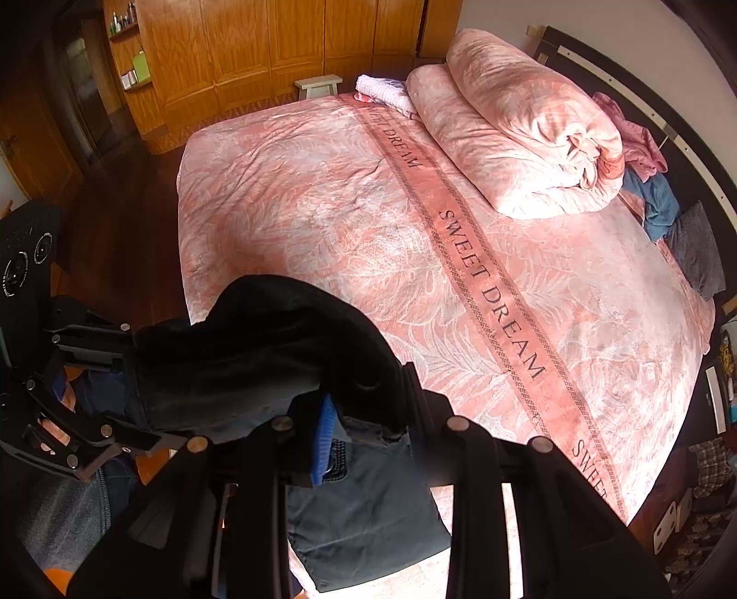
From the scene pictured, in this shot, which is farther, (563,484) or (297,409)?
(297,409)

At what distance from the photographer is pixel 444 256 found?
56.2 cm

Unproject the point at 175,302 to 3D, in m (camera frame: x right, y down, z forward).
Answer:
(-0.850, 0.001, 1.028)

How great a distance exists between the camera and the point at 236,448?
0.068 meters

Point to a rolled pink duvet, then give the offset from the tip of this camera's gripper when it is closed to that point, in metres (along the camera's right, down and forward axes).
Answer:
[521, 125], offset (0.343, -0.440, 0.354)

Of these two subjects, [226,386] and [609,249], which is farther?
[609,249]

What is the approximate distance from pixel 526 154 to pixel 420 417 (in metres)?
0.726

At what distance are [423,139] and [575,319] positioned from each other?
0.666 m

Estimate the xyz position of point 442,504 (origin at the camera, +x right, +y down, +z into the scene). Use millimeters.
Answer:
(114, 315, 350)

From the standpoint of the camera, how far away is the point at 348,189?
0.631 metres

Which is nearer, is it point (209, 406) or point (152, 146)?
point (209, 406)

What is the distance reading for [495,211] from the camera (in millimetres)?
646

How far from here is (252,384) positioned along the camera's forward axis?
0.100 metres

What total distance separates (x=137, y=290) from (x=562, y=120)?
1709 mm

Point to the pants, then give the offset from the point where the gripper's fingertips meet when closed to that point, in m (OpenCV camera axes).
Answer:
(369, 521), offset (-0.002, 0.254, 0.165)

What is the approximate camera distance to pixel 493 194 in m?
0.614

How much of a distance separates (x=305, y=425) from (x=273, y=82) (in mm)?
2192

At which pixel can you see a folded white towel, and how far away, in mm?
(383, 90), 813 mm

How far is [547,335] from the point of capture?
1.636 feet

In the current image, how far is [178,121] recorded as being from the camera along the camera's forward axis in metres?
1.342
